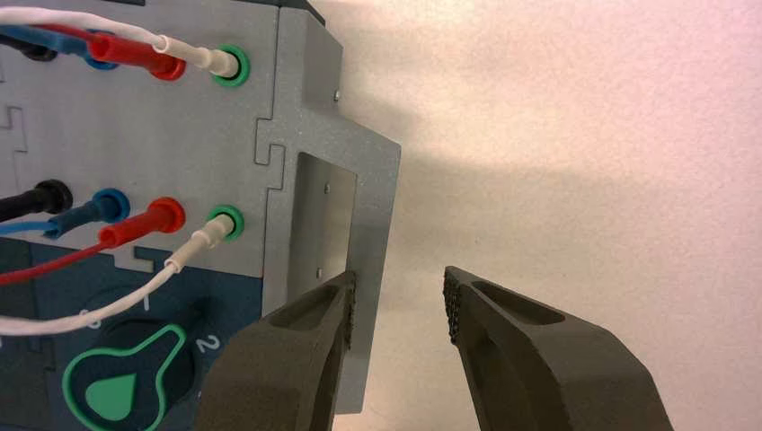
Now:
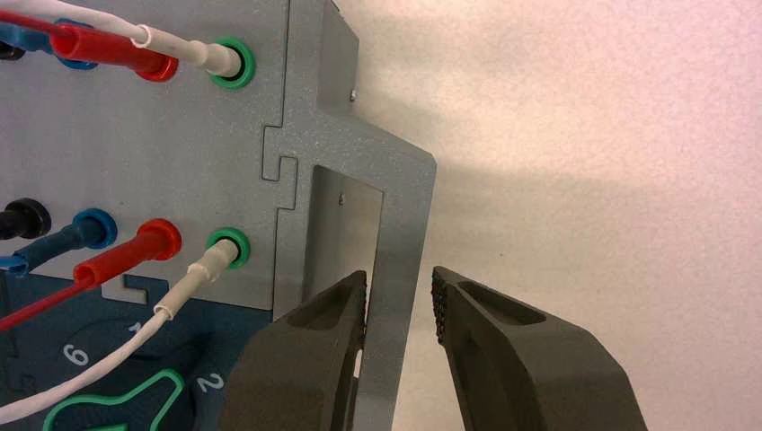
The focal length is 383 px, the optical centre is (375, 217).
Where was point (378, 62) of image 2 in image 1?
[365, 68]
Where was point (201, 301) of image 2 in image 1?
[201, 269]
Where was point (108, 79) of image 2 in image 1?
[126, 78]
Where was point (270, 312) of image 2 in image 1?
[260, 279]
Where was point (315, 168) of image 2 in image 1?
[300, 154]
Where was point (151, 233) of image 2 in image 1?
[159, 209]
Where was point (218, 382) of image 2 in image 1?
[215, 343]
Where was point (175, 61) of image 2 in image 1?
[183, 63]
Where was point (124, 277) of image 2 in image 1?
[134, 248]
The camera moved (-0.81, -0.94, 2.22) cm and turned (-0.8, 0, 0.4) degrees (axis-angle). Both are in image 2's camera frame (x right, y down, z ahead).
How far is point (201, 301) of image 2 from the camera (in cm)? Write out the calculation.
Same point in image 1: (201, 269)
Lens distortion: small
With the camera's turn undone = (201, 269) rotated by (0.8, 0, -0.4) degrees = (202, 265)
Shift in y = 265 - 301 = -36 px
Pixels from centre = 265 - 217 = 48 px
Depth = (focal length × move down - pixels from centre × move ahead) / shift = (383 × (-0.94) - 48 × 2.22) / (-36) = (-360.02 - 106.56) / (-36) = -466.58 / (-36) = 13.0 cm
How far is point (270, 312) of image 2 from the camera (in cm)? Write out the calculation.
Same point in image 1: (260, 279)
Lens distortion: small
With the camera's turn undone = (260, 279) rotated by (0.8, 0, -0.4) degrees = (261, 274)
Shift in y = 274 - 312 = -38 px
Pixels from centre = 274 - 217 = 57 px
Depth = (focal length × move down - pixels from centre × move ahead) / shift = (383 × (-0.94) - 57 × 2.22) / (-38) = (-360.02 - 126.54) / (-38) = -486.56 / (-38) = 12.8 cm
